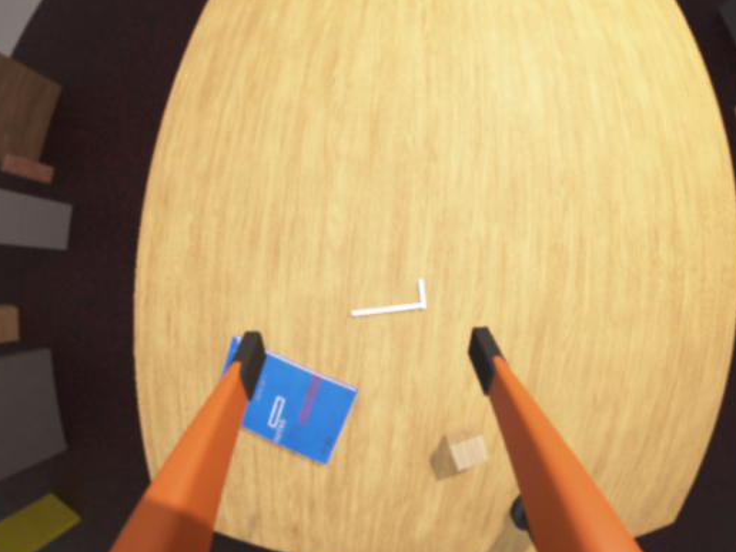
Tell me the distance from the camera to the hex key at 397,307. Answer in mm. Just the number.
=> 370
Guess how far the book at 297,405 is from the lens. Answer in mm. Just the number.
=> 373
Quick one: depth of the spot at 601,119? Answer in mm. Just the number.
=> 349
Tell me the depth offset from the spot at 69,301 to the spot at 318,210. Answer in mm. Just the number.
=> -751
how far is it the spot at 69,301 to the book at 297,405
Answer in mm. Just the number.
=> 1602
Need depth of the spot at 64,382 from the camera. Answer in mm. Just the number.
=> 1147
